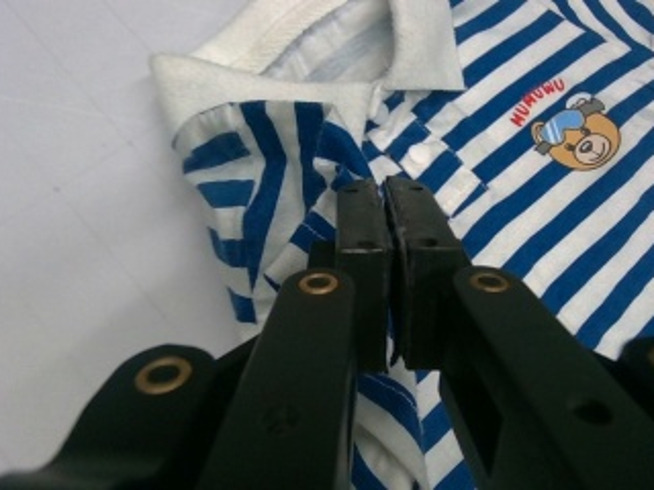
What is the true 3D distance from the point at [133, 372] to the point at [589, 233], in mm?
That's roughly 179 millimeters.
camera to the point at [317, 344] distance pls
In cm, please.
Close to 6.5 centimeters.
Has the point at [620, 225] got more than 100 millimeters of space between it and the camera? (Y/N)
Y
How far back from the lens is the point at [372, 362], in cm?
8.7 centimeters from the camera.
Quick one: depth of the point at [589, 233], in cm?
About 17.7 centimeters from the camera.
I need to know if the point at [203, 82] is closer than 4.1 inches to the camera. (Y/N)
N
